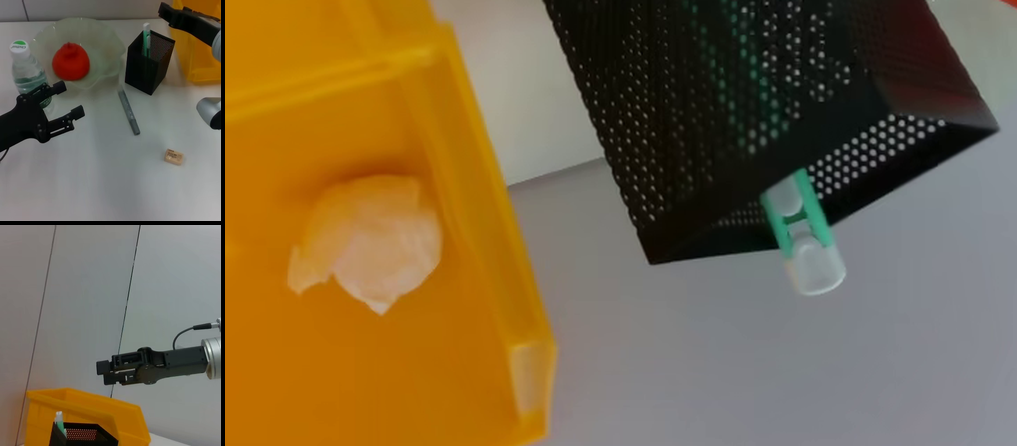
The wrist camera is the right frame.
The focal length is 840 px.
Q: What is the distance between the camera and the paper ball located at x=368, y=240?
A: 30.4 centimeters
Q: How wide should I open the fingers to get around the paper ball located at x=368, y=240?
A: 4.8 centimeters
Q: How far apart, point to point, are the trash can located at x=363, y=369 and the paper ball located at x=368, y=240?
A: 6.0 centimeters
